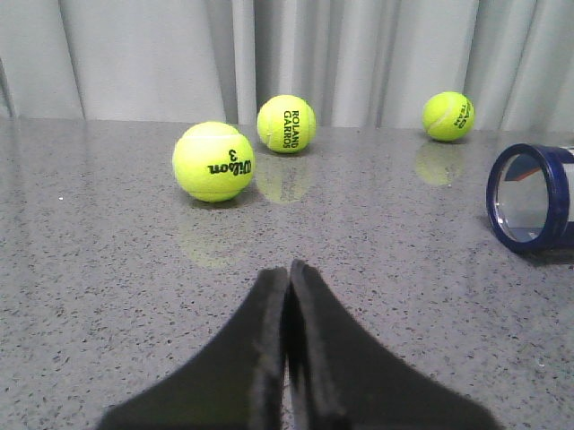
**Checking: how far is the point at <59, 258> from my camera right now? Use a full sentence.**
From where the picture was taken, the point at <59, 258> is about 292 millimetres away.

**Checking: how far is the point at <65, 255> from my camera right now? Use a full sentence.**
From where the picture was taken, the point at <65, 255> is about 295 millimetres away.

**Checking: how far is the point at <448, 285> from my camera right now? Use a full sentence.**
From where the picture was taken, the point at <448, 285> is about 280 millimetres away.

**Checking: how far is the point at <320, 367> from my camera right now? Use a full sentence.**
From where the picture was taken, the point at <320, 367> is about 71 millimetres away.

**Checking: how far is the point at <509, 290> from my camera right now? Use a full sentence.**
From where the picture was taken, the point at <509, 290> is about 277 millimetres away.

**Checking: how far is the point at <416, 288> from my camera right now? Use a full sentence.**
From where the picture was taken, the point at <416, 288> is about 275 millimetres away.

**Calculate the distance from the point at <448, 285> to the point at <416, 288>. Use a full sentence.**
Going straight from the point at <448, 285> to the point at <416, 288> covers 22 millimetres.

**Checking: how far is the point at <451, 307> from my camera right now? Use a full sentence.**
Along the camera's viewing axis, the point at <451, 307> is 258 millimetres out.

